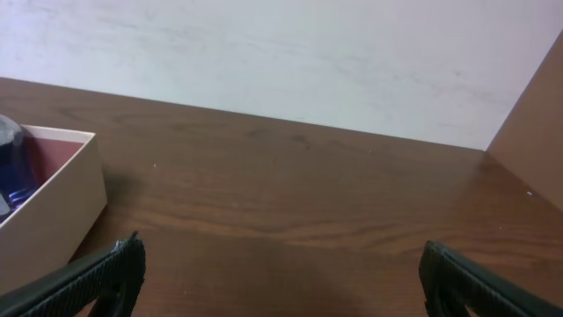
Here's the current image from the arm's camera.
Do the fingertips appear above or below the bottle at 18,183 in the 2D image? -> below
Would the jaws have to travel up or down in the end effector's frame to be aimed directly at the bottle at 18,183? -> down
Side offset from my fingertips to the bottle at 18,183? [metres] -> 0.250 m to the left
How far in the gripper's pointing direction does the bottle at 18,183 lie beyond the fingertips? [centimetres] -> about 16.2 cm
